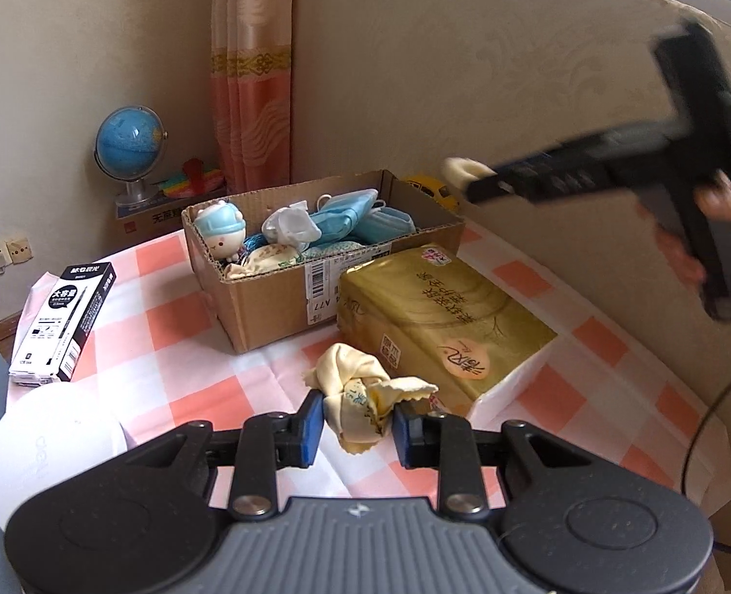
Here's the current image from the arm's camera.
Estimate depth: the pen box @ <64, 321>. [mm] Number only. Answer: 243
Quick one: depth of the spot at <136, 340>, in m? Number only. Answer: 0.265
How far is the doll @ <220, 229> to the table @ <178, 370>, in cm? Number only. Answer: 12.1
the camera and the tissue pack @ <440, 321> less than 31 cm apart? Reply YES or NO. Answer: YES.
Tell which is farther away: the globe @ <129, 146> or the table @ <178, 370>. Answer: globe
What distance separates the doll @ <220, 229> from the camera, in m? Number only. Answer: 0.283
